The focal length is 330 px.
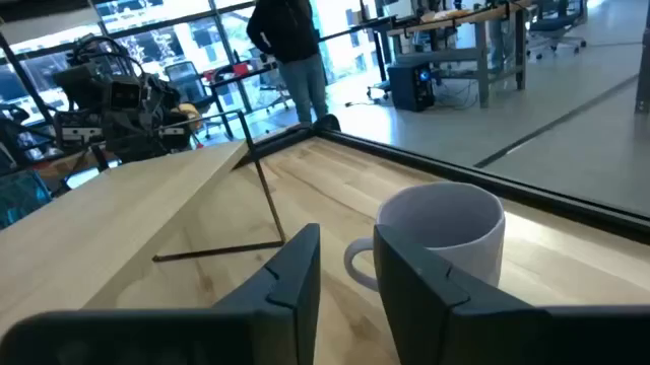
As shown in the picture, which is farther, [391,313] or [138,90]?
[138,90]

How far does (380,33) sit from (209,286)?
4.68 m

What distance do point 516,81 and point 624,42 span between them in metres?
1.94

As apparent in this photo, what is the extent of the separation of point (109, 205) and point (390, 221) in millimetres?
240

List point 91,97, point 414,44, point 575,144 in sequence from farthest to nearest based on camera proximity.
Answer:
point 414,44 > point 575,144 > point 91,97

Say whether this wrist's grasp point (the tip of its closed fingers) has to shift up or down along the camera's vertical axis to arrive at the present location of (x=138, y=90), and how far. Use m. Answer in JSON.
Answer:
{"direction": "up", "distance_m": 0.164}

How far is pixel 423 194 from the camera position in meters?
0.28

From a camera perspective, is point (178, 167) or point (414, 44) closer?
point (178, 167)

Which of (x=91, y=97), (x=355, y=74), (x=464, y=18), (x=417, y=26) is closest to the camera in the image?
(x=91, y=97)

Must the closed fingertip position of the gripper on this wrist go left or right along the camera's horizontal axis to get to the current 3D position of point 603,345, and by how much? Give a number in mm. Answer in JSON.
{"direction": "right", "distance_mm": 21}

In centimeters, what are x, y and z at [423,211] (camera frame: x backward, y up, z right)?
(-28.2, -2.5, 8.4)

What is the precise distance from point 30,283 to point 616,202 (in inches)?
86.66

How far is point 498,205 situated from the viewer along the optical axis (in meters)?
0.23

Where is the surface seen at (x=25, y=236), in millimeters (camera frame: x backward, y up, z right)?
(-262, -44, -238)

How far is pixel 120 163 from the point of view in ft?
1.64

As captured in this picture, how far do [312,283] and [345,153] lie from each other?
0.60 meters

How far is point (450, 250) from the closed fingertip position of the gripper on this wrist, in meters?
0.12

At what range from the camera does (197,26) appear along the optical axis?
4243 mm

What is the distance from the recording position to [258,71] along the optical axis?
448.7cm

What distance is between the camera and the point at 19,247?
0.24 m

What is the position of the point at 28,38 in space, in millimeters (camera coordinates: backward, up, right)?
(-3961, 1738, -3550)

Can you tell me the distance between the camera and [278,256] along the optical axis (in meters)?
0.08

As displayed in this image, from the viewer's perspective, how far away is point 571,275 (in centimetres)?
27.6

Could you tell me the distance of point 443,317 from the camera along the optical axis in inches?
2.48

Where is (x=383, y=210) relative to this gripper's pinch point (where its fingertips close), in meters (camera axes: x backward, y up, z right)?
(-0.154, -0.004, 0.037)

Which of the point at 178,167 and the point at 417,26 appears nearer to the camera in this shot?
the point at 178,167

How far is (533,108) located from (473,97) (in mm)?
761
